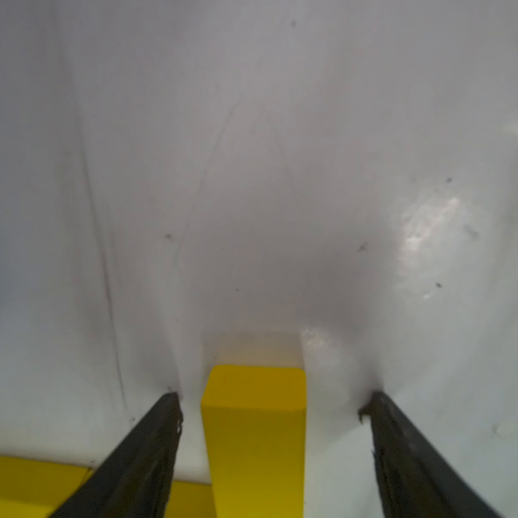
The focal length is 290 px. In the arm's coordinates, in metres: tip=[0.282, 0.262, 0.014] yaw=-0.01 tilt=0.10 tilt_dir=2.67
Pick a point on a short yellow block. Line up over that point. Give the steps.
Short yellow block: pixel (255, 426)
Going straight down, the gripper lands at: (274, 414)
Gap right in the picture ≈ -0.004 m
Gap up in the picture ≈ 0.013 m (as if seen from straight overhead; perspective puts the point's pixel below the landing spot)
Picture right, in the arm's axes = (cos(yaw), sin(yaw)) = (cos(-0.01), sin(-0.01)) = (1.000, -0.010)
Picture up, in the arm's axes = (-sin(yaw), cos(yaw)) = (0.010, 1.000)
Move = gap right · picture right + gap up · picture up = -0.004 · (1.000, -0.010) + 0.013 · (0.010, 1.000) = (-0.004, 0.013) m
Target = tip + move = (0.282, 0.262) + (-0.004, 0.013) = (0.278, 0.275) m
Distance to move = √((-0.004)² + 0.013²) = 0.014 m
Already lined up (within 0.02 m)? 0.014 < 0.02, so yes
